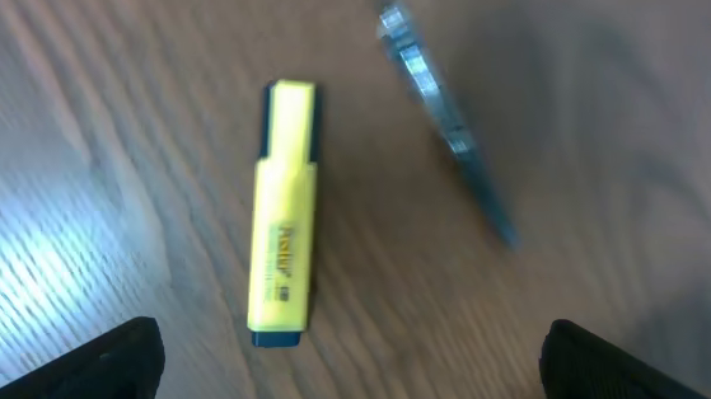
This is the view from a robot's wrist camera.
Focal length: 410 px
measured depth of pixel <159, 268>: 7 in
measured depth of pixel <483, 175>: 8 in
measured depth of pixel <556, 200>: 9 in
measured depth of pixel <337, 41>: 8 in
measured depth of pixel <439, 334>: 8 in
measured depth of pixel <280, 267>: 7 in
